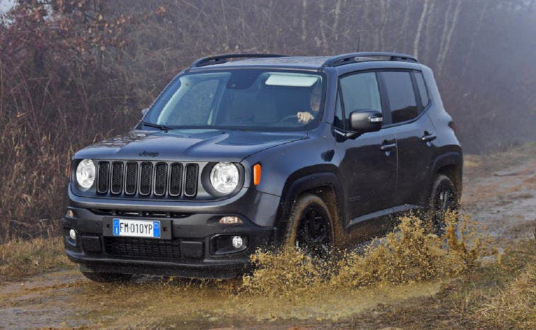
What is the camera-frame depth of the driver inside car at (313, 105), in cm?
706.6
